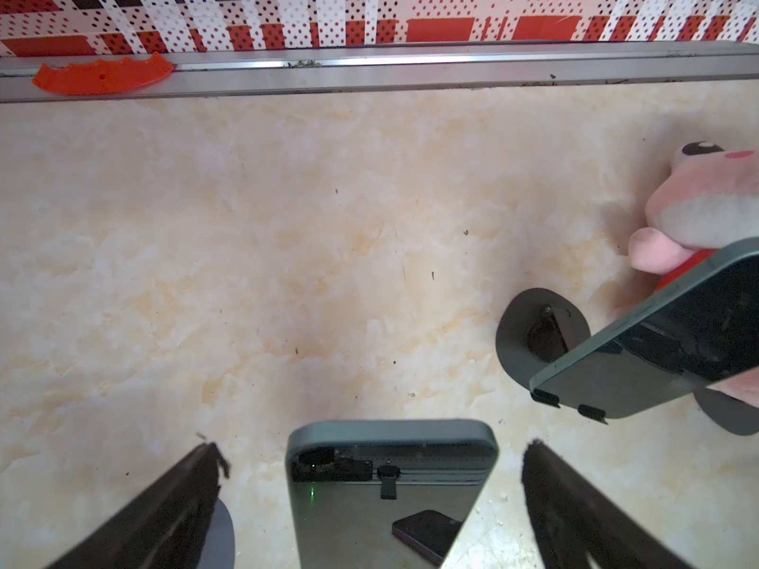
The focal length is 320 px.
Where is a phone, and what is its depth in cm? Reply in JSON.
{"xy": [371, 472], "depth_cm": 10.6}
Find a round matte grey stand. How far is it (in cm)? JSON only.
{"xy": [738, 417], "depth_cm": 28.5}
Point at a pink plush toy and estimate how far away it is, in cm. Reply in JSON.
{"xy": [729, 196], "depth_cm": 23.7}
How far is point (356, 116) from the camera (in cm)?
29.2
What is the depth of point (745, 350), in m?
0.15
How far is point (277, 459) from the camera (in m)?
0.25
